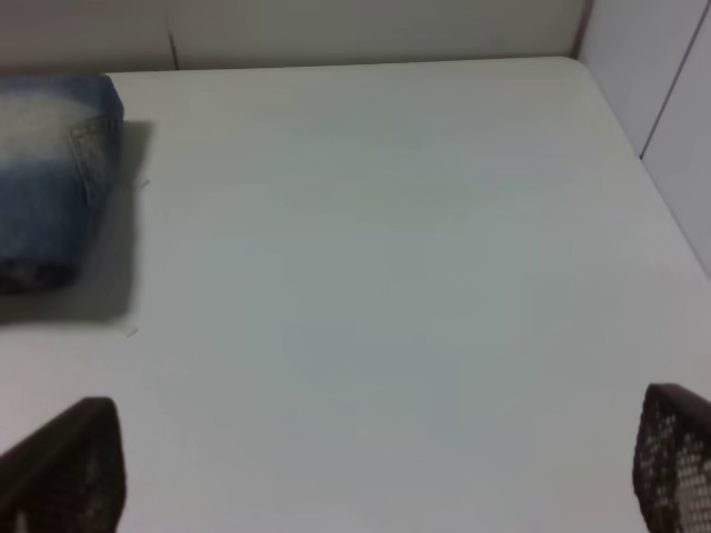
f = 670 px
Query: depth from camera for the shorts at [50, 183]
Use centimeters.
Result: Approx. 45.4cm
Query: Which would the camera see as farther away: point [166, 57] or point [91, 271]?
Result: Point [166, 57]
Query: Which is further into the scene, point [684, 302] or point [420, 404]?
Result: Point [684, 302]
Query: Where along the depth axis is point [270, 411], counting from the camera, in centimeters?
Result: Approx. 40.7cm
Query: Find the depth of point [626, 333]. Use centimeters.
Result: Approx. 45.6cm
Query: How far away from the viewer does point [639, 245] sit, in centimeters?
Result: Approx. 51.3cm
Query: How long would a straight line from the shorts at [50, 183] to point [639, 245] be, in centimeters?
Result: Approx. 42.2cm
